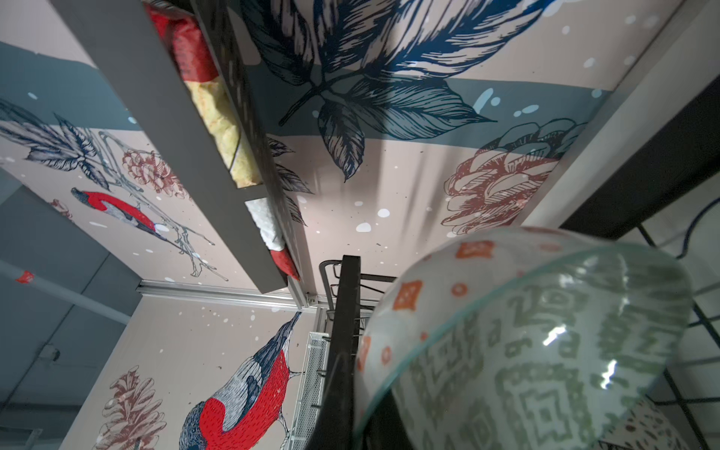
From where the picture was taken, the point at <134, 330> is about 75.0 centimeters away.
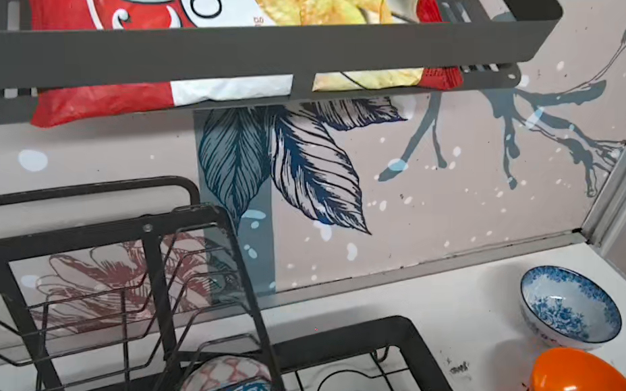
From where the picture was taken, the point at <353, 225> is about 62.3 centimeters away.
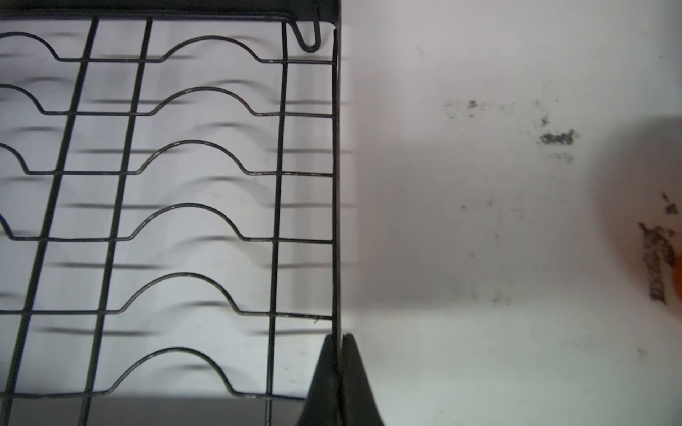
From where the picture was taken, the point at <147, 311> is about 14.1 centimeters away.
